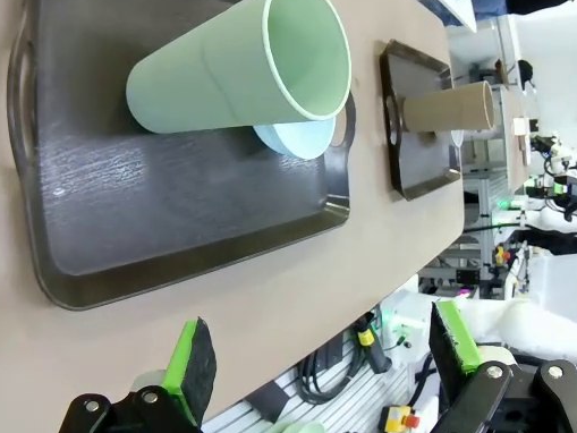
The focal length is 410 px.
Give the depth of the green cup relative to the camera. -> 215 millimetres
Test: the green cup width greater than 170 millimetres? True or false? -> false
